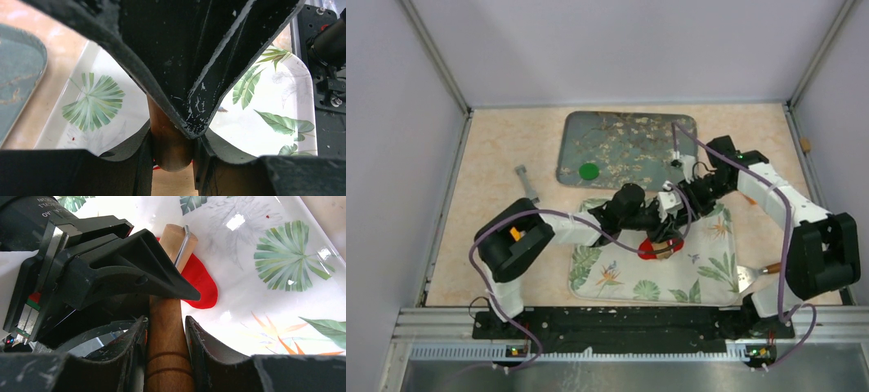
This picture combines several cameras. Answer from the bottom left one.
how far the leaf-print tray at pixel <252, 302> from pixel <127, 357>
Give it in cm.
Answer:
17.9cm
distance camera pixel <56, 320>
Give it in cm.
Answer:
10.3cm
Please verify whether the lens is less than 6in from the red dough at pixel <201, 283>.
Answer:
No
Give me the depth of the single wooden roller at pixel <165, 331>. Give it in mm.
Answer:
116mm
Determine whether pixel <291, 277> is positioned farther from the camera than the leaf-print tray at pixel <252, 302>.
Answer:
No
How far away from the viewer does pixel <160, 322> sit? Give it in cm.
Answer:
12.3cm
